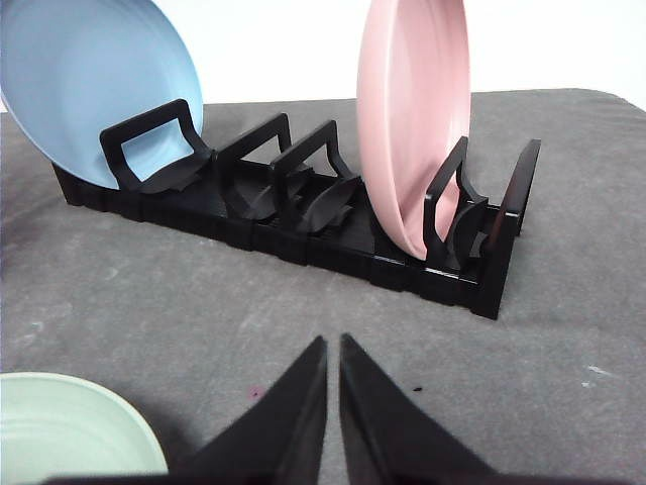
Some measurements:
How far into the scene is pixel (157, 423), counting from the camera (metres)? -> 0.237 metres
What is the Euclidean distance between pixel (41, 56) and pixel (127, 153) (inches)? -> 3.9 inches
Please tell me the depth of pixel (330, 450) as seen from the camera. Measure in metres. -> 0.220 metres
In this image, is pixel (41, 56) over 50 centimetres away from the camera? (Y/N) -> N
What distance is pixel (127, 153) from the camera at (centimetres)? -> 41.9 centimetres
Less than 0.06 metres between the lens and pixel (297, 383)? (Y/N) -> N
